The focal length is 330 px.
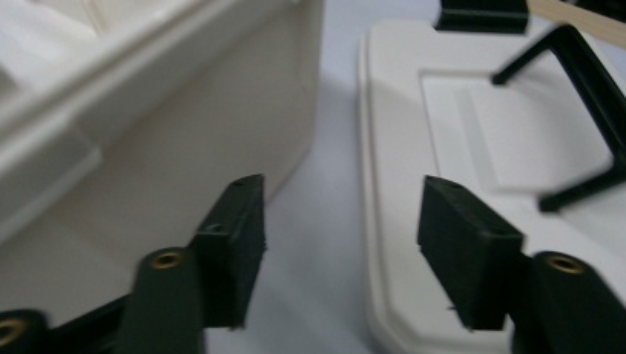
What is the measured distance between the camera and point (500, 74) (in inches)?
8.77

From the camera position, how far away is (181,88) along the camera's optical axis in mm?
104

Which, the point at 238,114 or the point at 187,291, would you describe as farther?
the point at 238,114

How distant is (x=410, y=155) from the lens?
7.41 inches

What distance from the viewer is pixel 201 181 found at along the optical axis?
12.0 centimetres

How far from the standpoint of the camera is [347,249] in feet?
0.600

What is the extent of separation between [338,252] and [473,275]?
11.4 cm

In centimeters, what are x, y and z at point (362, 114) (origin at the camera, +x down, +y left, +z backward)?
(-4.1, -3.2, -21.6)

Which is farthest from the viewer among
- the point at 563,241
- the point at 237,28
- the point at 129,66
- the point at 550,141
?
the point at 550,141

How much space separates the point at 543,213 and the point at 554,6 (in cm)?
24.4

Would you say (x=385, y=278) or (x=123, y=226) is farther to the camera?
(x=385, y=278)

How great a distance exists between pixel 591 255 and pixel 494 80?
12.4 centimetres

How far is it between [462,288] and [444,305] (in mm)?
74

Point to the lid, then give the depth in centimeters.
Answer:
(474, 121), 20.5 centimeters

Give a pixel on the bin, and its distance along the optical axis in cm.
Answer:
[177, 129], 11.1 cm

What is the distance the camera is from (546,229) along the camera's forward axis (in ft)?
0.536

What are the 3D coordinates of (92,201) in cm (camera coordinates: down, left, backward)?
(0.7, 6.4, -9.5)

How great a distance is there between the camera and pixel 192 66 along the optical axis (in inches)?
3.92

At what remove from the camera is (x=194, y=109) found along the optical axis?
0.114 m
